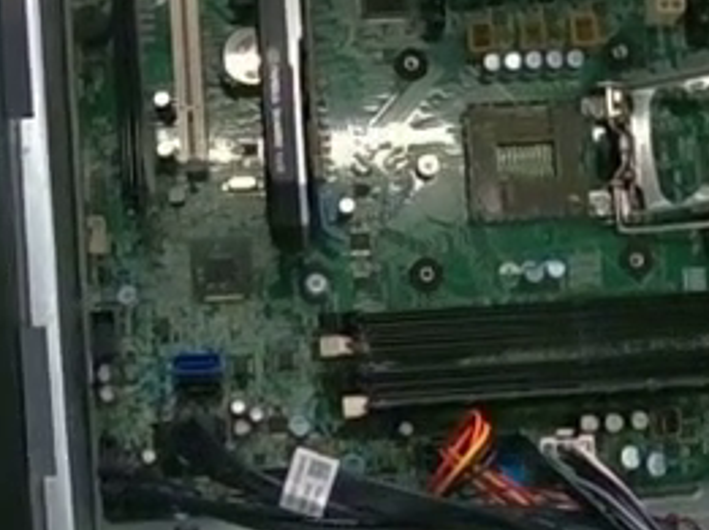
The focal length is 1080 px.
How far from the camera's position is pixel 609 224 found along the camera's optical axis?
0.391 m

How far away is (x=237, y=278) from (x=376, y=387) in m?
0.063

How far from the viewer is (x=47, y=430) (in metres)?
0.222

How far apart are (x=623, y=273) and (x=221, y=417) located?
0.151 m

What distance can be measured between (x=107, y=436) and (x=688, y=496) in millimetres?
207

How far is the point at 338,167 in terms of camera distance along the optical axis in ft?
1.279

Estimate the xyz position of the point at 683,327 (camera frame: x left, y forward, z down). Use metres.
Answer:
(-0.114, 0.379, 0.022)

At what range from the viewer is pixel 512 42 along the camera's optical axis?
40.1 centimetres

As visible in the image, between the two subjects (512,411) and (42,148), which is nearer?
(42,148)

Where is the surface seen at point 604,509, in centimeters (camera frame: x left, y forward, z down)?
(-7.5, 32.1, 7.4)

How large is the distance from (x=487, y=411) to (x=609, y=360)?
0.150 feet

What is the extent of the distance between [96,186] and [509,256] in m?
0.148

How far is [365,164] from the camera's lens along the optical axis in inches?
15.37

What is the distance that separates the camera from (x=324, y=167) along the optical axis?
38.8 centimetres

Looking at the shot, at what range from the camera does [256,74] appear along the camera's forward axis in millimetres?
386

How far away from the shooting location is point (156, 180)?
384mm

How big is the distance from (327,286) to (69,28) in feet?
0.425

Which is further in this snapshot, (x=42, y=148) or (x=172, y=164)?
(x=172, y=164)

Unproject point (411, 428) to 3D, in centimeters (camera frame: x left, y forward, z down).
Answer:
(-2.0, 37.1, 5.7)

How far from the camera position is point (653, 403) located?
14.92 inches

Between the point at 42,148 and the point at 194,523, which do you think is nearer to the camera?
the point at 42,148
